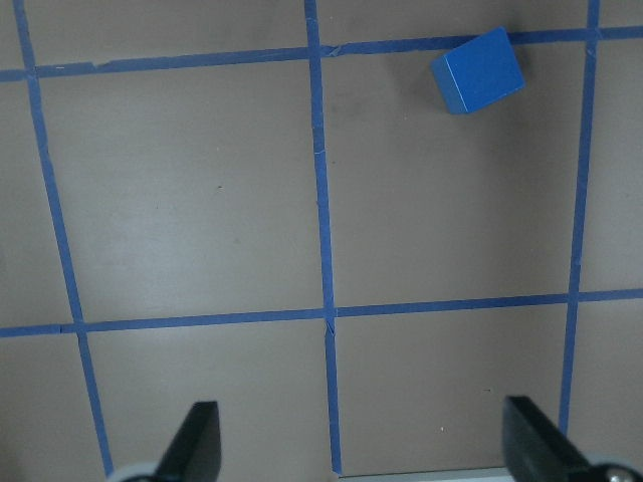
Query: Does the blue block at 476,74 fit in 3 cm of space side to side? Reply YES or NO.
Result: NO
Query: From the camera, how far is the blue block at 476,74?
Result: 353 mm
